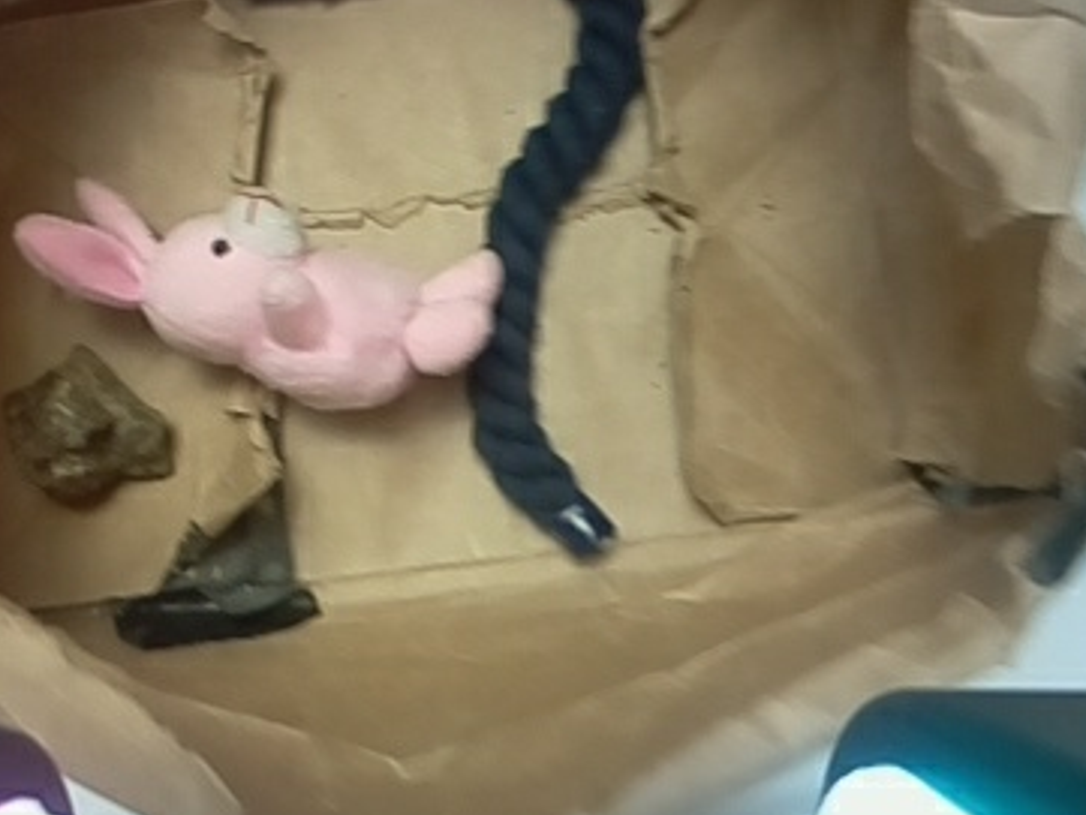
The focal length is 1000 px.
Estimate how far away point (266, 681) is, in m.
0.23
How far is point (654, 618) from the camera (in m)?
0.23
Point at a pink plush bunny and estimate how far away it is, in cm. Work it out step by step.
Location: (338, 329)
Endpoints: (17, 235), (479, 348)
Size in pixels = √((479 - 17)² + (348 - 235)²) = 476 px
True size ≈ 10.4 cm
Distance = focal length · true size / size in pixels = 1000 · 10.4 / 476 = 21.8 cm
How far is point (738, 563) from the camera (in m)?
0.24
